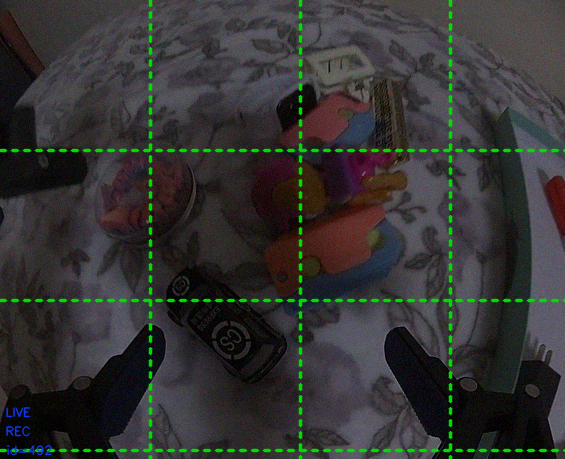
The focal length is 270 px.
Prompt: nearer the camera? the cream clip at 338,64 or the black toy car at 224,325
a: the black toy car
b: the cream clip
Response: a

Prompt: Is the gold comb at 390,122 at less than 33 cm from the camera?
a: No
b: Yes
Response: b

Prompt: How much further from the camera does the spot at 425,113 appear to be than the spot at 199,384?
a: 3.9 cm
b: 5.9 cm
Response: b

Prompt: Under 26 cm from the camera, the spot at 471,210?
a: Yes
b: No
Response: a

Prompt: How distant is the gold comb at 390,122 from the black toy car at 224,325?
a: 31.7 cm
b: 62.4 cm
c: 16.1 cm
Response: c

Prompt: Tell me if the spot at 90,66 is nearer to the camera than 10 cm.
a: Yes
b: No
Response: b

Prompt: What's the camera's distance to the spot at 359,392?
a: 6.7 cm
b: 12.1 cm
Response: b

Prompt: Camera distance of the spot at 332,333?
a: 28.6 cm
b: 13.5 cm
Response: b

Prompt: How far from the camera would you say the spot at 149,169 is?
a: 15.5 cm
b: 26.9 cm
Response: a

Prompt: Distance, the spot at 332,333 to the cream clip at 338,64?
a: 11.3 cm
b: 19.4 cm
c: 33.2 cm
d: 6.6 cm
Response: b

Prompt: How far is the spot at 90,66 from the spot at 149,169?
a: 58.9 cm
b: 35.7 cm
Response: b

